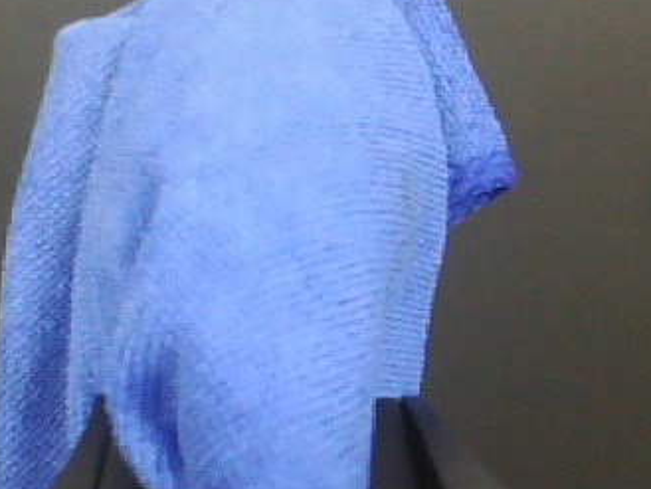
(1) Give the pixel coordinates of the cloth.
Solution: (262, 200)
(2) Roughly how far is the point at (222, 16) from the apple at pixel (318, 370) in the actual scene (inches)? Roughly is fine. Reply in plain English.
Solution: I'd need a view that shows the apple, and this one doesn't.
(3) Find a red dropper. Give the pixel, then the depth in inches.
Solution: No red dropper in view, so I can't say.
